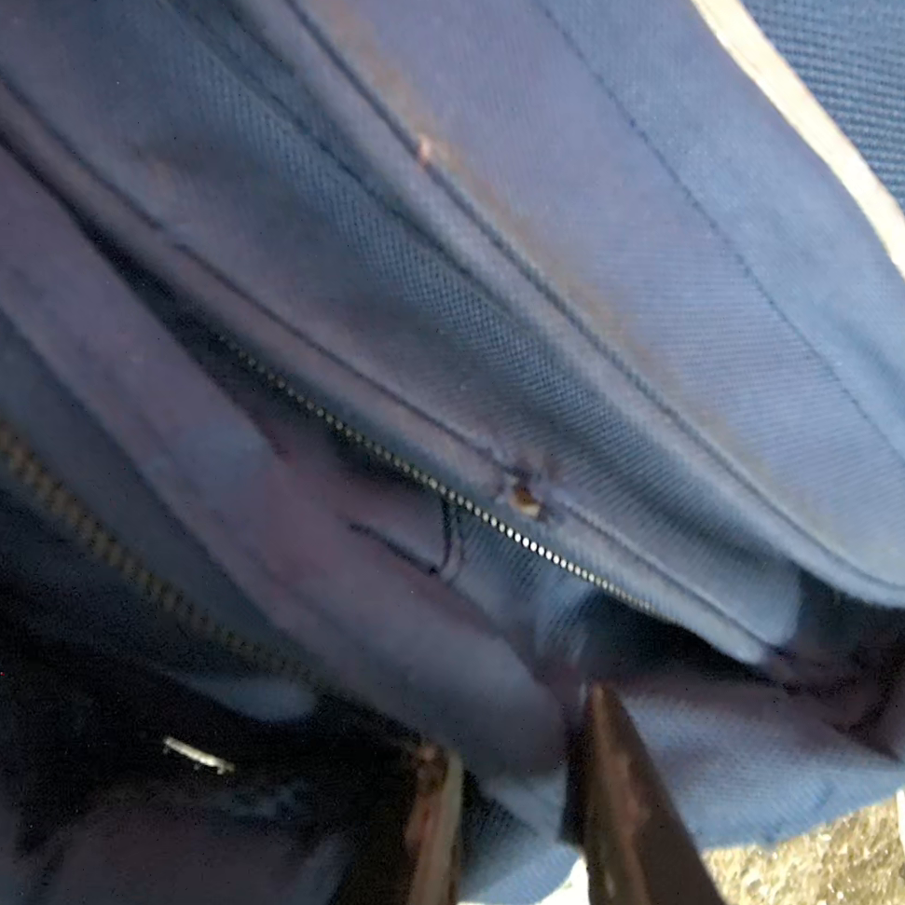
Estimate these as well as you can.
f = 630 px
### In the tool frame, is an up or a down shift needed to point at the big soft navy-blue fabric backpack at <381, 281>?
up

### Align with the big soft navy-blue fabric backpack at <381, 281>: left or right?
left

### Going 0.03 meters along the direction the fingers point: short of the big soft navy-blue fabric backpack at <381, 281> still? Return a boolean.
false

